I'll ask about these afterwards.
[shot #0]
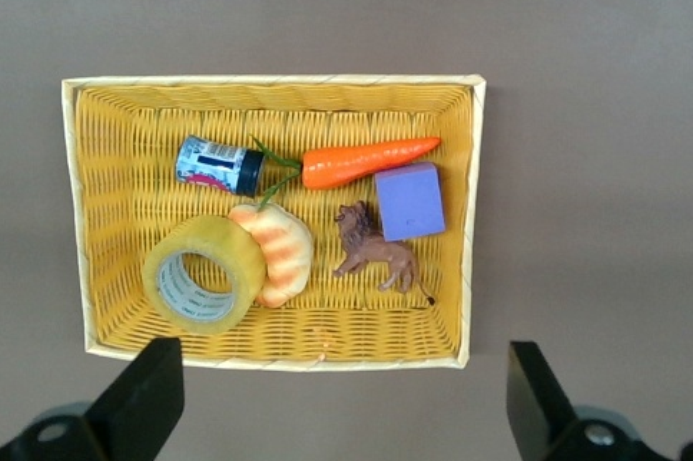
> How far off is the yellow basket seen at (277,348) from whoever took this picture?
About 56.7 cm
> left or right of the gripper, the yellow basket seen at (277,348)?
Left
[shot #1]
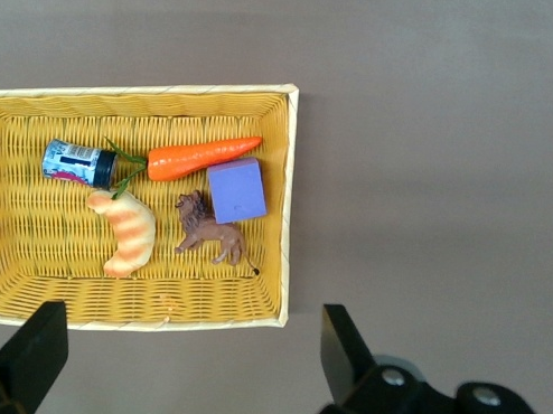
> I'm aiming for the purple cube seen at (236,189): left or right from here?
Right
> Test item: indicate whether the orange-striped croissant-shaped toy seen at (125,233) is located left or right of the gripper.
Left
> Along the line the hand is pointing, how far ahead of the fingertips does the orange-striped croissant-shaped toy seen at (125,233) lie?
About 35.7 cm
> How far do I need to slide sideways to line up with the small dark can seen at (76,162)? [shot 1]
Left: 16.1 cm
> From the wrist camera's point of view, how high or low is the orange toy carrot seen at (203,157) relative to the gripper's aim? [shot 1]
Up: 1.7 cm
